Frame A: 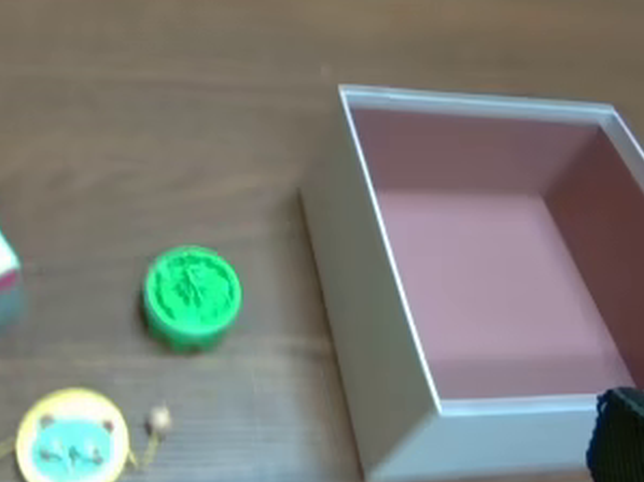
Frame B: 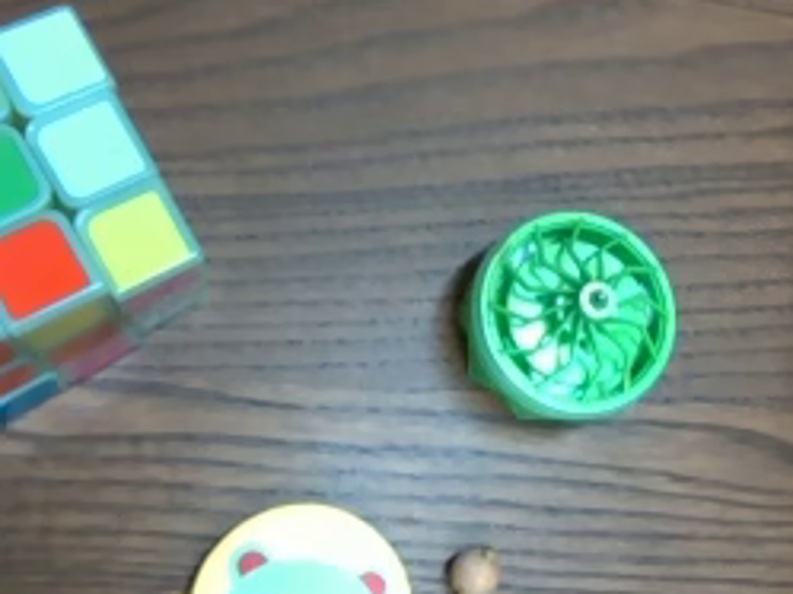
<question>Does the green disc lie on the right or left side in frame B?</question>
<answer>right</answer>
